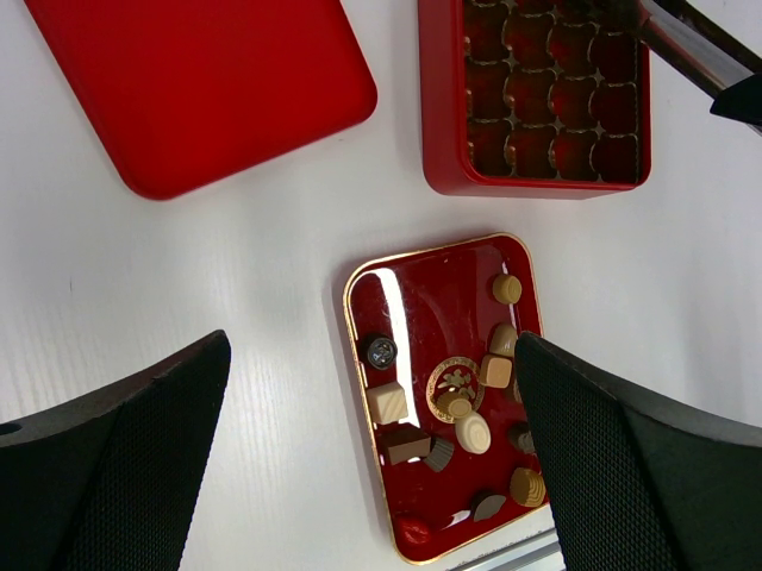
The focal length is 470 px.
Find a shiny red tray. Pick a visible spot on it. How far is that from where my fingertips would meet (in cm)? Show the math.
Where the fingertips would meet: pixel (371, 345), depth ≈ 14.9 cm
Shiny red tray: pixel (417, 303), depth ≈ 36.9 cm
Forward = object depth - fingertip depth = 36.9 - 14.9 = 22.0 cm
Right of the fingertips ≈ 3.1 cm
Down from the fingertips ≈ -0.6 cm
Straight-line distance = sqrt(forward^2 + right^2 + down^2) = sqrt(22.0^2 + 3.1^2 + (-0.6)^2) = 22.2 cm
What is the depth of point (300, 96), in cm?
33.0
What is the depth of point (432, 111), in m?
0.351
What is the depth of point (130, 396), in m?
0.093
